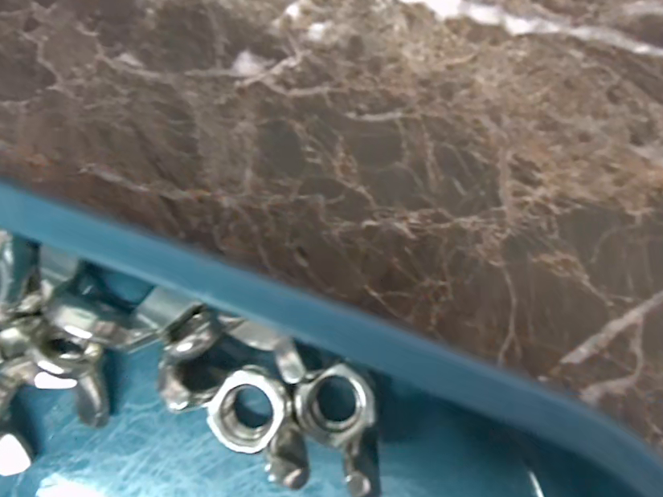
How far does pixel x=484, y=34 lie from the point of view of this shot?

Pixel x=484, y=34 sits about 13.4 cm away.

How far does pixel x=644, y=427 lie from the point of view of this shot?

Pixel x=644, y=427 sits about 12.9 cm away.

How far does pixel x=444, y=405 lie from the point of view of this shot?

Pixel x=444, y=405 sits about 13.4 cm away.

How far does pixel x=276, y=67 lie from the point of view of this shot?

Pixel x=276, y=67 sits about 14.2 cm away.

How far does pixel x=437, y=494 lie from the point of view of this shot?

Pixel x=437, y=494 sits about 13.4 cm away.

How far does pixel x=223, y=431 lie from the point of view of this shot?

Pixel x=223, y=431 sits about 13.8 cm away.

